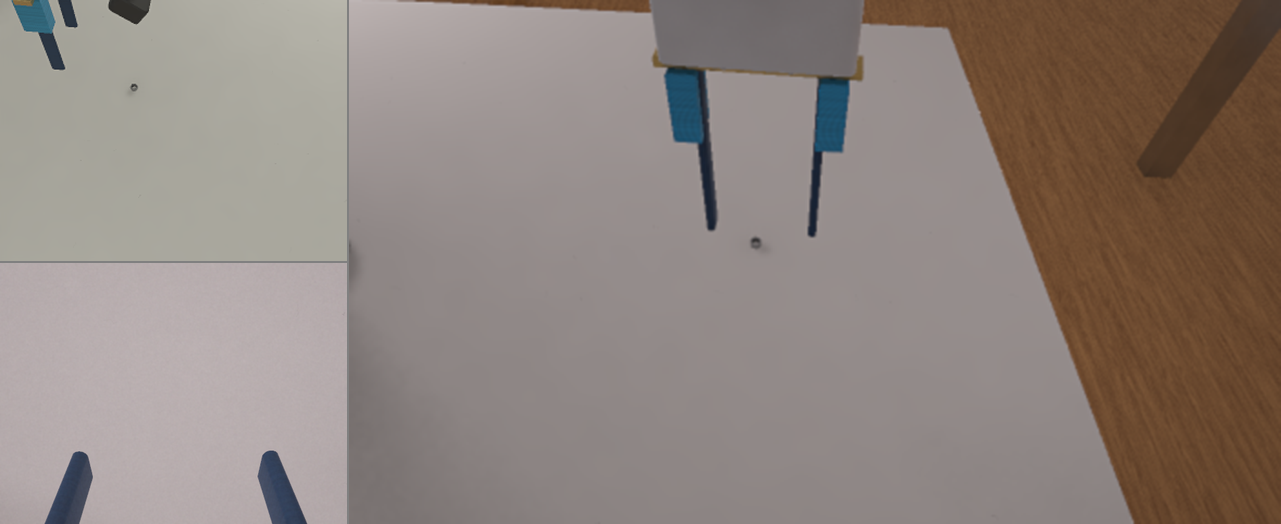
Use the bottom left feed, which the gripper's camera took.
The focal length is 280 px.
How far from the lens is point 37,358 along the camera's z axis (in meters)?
0.190

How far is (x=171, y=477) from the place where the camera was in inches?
10.41

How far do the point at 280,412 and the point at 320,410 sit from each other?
0.102 ft

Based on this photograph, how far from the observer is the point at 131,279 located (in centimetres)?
16.1

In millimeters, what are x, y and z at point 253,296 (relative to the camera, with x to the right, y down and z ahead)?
(47, -57, 168)

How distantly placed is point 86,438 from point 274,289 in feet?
0.577

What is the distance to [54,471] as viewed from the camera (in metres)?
0.257

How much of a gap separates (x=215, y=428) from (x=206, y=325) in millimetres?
88

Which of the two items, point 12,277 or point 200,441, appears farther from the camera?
point 200,441

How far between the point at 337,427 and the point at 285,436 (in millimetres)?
41

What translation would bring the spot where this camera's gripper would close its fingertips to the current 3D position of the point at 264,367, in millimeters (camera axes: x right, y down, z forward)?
(62, -44, 92)

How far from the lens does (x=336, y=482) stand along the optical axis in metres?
0.272

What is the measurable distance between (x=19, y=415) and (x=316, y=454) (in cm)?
24.8

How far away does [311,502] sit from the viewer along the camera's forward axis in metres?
0.291

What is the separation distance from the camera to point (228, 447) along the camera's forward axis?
0.242m

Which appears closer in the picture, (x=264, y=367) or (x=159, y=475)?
(x=264, y=367)

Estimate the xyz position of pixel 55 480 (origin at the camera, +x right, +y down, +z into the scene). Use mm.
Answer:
(-110, 80, 264)

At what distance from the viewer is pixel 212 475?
10.40 inches

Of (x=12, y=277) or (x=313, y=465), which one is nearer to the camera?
(x=12, y=277)

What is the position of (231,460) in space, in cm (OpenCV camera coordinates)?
(5.2, 5.9, 25.2)

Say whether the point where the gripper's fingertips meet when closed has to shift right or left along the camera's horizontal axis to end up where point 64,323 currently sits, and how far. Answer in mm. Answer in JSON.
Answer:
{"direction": "left", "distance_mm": 68}

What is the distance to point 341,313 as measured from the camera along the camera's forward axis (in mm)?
175

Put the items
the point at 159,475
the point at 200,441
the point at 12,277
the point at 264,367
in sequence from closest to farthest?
the point at 12,277 → the point at 264,367 → the point at 200,441 → the point at 159,475

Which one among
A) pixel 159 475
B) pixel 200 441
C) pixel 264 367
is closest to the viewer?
pixel 264 367

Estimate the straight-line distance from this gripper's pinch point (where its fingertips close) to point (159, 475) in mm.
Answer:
166

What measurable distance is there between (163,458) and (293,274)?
0.170 m

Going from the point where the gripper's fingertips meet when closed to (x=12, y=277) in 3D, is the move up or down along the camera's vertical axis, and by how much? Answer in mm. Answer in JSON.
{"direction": "up", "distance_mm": 91}
